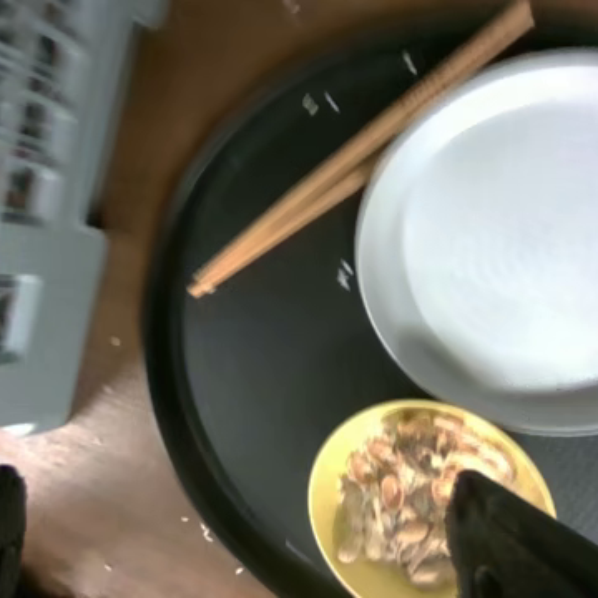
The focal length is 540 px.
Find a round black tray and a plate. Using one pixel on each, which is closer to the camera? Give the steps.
Round black tray: pixel (268, 359), depth ≈ 35.7 cm
Plate: pixel (563, 240), depth ≈ 28.1 cm
Compare the depths: 28.1 < 35.7
Closer to the camera: plate
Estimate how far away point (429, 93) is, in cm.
28.9
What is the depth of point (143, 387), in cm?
40.4
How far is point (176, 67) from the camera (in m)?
0.382
